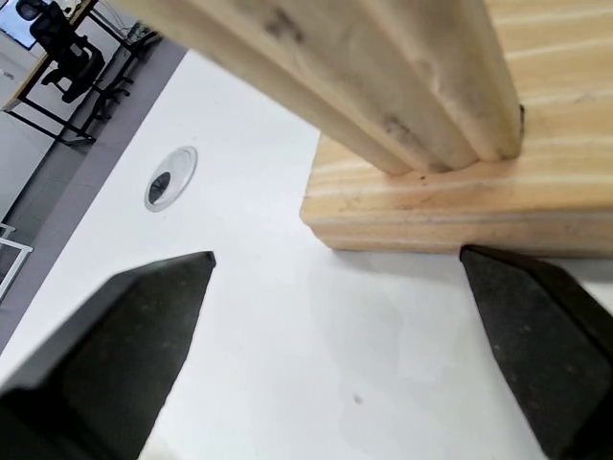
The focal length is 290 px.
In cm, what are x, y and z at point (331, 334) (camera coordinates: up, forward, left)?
(-3.8, 12.1, -0.5)

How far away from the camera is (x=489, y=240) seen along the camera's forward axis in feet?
0.299

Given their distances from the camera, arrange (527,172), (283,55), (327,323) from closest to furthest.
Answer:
1. (283,55)
2. (527,172)
3. (327,323)

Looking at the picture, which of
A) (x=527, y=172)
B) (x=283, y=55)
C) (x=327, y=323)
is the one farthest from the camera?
(x=327, y=323)

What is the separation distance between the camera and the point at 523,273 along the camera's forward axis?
0.066 meters

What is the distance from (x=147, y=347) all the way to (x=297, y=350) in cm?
7.4

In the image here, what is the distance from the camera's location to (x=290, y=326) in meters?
0.133

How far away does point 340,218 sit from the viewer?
11.0 cm

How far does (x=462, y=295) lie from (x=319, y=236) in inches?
2.40

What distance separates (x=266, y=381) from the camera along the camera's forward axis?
0.421ft

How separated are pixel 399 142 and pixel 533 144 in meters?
0.037

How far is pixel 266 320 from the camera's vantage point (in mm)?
142

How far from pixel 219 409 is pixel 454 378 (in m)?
0.105

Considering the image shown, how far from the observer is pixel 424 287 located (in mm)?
109

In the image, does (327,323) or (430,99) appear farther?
(327,323)

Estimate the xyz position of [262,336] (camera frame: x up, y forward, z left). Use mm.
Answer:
(-44, 139, 27)

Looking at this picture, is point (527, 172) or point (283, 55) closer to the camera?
point (283, 55)

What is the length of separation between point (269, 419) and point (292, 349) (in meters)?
0.029

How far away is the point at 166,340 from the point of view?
2.71 inches

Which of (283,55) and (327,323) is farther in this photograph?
(327,323)

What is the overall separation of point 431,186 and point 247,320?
108 mm

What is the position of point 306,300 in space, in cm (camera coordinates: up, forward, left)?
(-2.6, 13.5, 0.6)

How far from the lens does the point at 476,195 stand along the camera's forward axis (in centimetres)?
8.3
